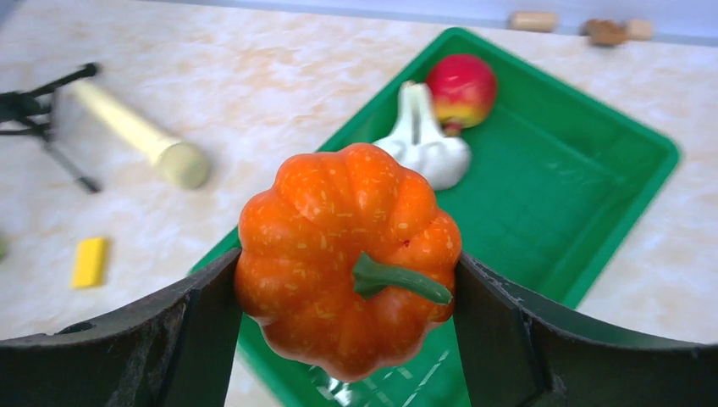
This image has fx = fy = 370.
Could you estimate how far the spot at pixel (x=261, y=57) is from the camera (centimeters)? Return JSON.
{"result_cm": 48.0}
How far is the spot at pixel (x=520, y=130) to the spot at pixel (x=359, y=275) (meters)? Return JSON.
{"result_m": 0.347}
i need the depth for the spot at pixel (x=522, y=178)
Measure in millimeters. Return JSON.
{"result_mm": 375}
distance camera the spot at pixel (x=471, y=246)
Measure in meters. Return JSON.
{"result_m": 0.353}
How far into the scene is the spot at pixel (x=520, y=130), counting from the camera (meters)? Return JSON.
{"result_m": 0.396}
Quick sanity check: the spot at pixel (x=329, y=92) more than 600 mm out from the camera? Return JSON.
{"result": false}
